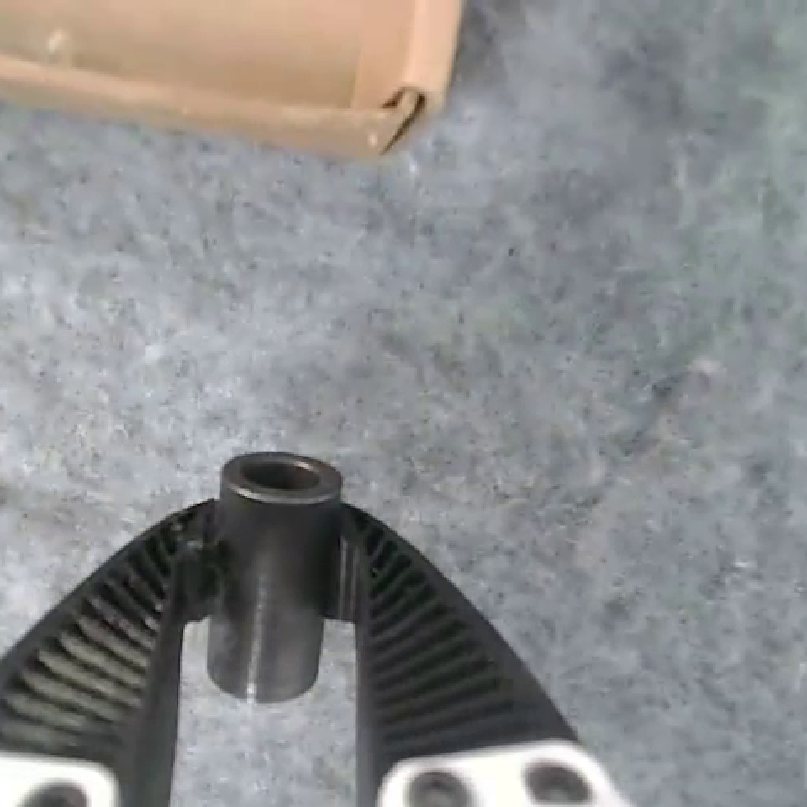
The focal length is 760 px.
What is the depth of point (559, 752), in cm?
7.7
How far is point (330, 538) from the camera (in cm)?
11.8
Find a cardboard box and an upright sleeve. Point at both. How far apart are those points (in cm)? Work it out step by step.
Cardboard box: at (190, 103), depth: about 10.6 cm
Upright sleeve: at (276, 590), depth: about 11.4 cm
Difference in the image plane: about 7.1 cm
Depth difference = 11.4 - 10.6 = 0.8 cm
Distance = sqrt(difference in the image plane^2 + depth difference^2) = sqrt(7.1^2 + 0.8^2) = 7.1 cm
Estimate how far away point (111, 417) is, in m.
0.147
